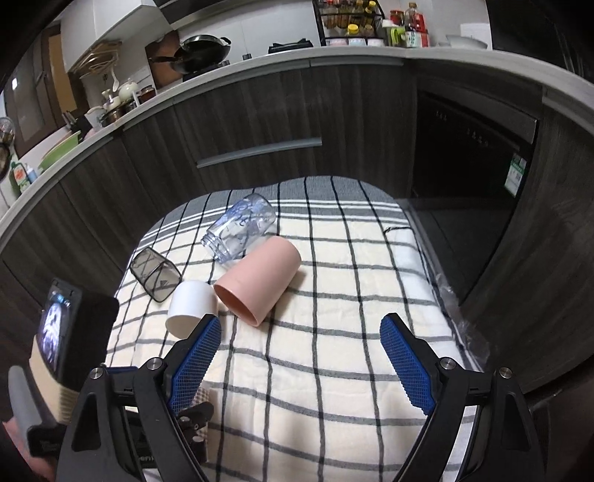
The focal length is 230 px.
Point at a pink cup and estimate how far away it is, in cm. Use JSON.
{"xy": [250, 288], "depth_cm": 25.1}
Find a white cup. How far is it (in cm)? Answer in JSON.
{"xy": [195, 298], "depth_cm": 25.7}
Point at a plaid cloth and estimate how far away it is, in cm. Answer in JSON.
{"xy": [308, 397], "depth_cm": 21.3}
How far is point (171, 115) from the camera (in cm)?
76.7
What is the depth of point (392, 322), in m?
0.100
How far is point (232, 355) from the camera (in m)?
0.259
